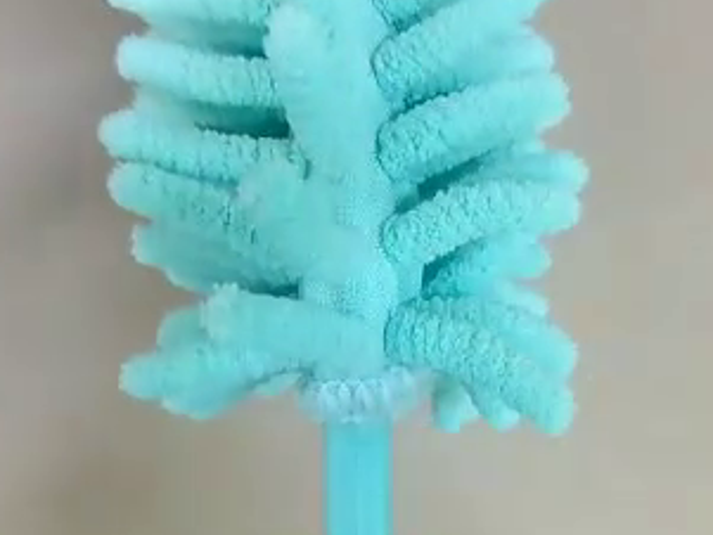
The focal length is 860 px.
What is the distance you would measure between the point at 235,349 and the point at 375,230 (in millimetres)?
24

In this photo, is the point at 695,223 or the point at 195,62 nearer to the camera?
the point at 195,62

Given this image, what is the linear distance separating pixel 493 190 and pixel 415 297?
0.73 inches

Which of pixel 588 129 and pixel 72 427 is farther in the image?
pixel 588 129

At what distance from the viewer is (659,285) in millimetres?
304

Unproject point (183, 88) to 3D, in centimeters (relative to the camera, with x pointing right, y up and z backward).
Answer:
(-2.3, 2.5, -11.5)

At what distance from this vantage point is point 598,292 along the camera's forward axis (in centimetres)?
29.7

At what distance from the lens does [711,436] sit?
1.038ft

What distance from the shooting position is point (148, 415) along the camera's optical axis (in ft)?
0.851

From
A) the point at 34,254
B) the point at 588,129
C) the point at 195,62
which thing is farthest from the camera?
the point at 588,129

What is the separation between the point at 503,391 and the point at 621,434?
0.202 m

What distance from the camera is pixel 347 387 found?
0.385 ft

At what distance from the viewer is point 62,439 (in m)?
0.253

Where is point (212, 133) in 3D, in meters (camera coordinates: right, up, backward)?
(-0.020, 0.019, -0.117)

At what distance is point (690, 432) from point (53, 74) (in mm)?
261

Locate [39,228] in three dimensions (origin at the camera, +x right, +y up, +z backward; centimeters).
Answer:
(-9.5, 1.3, -24.6)

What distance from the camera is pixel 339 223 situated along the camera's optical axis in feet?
0.372

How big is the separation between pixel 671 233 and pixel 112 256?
195 millimetres

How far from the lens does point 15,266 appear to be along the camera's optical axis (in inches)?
9.66

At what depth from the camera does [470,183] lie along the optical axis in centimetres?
11.9

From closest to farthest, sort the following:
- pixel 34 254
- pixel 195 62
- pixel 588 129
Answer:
pixel 195 62
pixel 34 254
pixel 588 129

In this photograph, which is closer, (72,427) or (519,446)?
(72,427)
